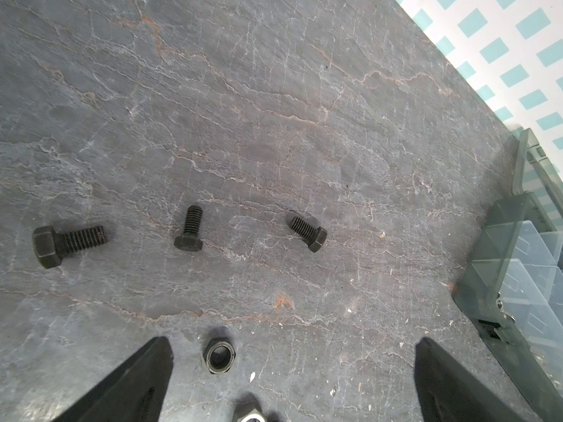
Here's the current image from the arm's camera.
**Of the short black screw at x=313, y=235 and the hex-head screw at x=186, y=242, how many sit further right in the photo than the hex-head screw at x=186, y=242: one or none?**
One.

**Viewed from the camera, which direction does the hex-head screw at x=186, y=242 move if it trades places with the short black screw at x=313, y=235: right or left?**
Right.

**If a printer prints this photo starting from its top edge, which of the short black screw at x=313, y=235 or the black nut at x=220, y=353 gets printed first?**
The short black screw.

